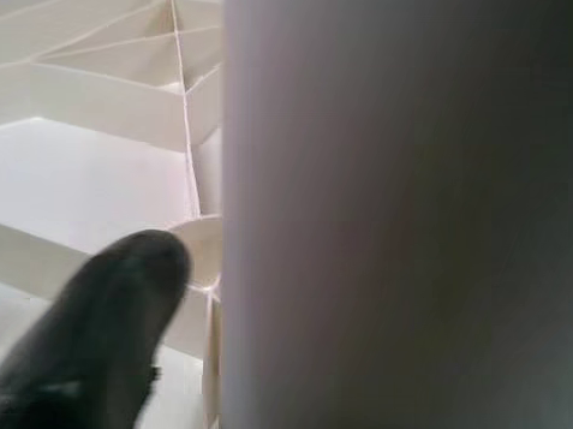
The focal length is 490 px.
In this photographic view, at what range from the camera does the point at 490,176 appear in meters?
0.050

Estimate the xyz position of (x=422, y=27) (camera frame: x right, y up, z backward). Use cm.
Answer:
(1.2, 1.7, -4.3)

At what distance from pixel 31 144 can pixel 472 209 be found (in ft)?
0.845

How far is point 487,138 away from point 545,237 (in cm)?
1.4

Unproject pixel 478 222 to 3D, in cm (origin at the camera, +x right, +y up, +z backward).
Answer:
(2.0, -0.1, -5.3)

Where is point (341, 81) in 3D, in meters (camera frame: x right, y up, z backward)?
(0.005, 0.013, -0.046)

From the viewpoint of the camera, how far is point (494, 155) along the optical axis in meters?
0.049

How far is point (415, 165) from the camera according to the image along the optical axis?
4.9 centimetres

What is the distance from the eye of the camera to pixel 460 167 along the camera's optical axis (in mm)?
49

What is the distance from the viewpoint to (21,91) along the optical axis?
0.266m

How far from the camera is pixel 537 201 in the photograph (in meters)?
0.051

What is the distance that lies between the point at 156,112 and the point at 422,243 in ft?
0.724

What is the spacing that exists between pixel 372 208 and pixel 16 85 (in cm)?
27.7

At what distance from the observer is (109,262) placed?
7.7cm

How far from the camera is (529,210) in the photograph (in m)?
0.052

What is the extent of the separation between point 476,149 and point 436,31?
0.012m

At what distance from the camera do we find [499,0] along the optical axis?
4.2cm
